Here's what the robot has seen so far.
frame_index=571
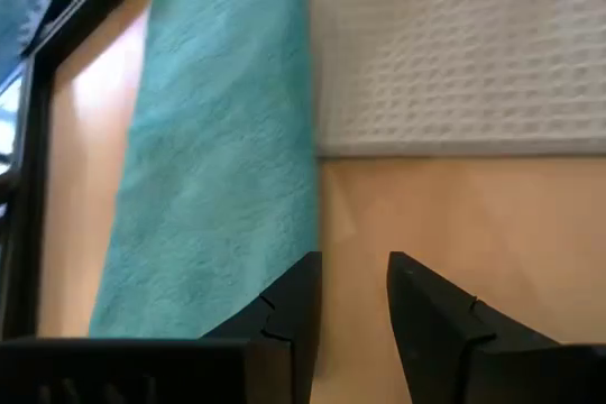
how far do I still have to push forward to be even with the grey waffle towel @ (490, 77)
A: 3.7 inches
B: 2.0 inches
B

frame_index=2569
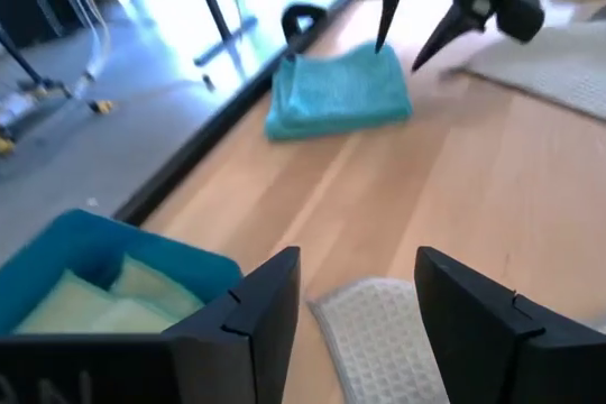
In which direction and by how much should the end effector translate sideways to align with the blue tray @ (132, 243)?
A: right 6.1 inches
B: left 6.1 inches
B

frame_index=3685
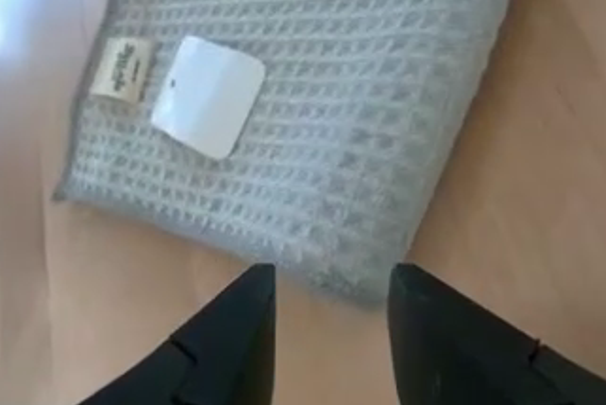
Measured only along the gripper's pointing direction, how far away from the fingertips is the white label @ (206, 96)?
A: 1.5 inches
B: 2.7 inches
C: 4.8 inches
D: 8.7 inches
C

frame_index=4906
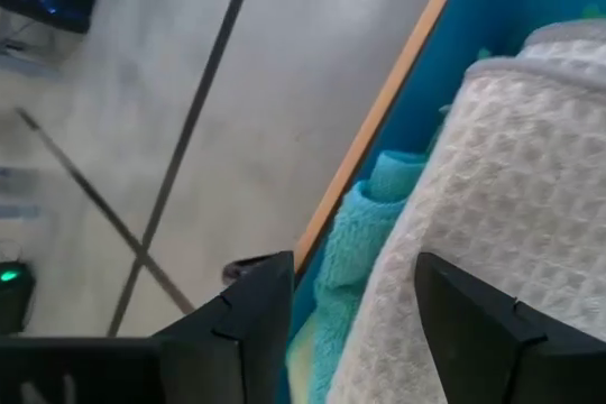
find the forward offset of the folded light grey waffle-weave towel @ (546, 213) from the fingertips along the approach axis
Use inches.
0.2 inches

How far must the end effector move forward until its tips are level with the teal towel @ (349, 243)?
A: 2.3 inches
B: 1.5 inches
B

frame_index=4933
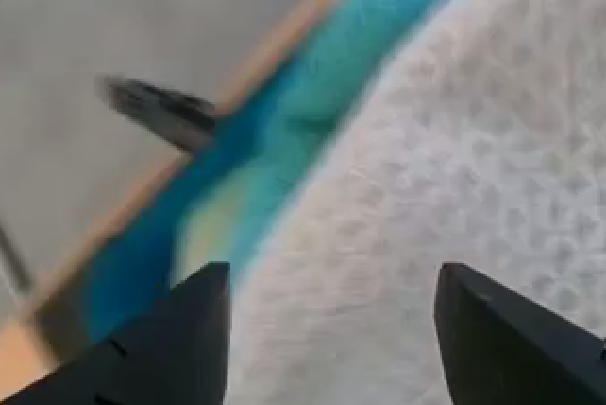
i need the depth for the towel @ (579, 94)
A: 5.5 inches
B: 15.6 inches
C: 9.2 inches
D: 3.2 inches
A

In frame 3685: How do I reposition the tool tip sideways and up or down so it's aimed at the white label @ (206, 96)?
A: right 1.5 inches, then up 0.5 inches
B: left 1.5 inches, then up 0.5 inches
B

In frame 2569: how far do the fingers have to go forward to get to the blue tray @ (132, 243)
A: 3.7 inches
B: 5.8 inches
B

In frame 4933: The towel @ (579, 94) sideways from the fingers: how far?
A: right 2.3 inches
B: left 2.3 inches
A

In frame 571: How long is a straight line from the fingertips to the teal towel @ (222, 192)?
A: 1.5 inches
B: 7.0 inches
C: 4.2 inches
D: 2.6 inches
C

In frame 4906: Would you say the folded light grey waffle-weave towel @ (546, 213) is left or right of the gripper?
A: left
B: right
B

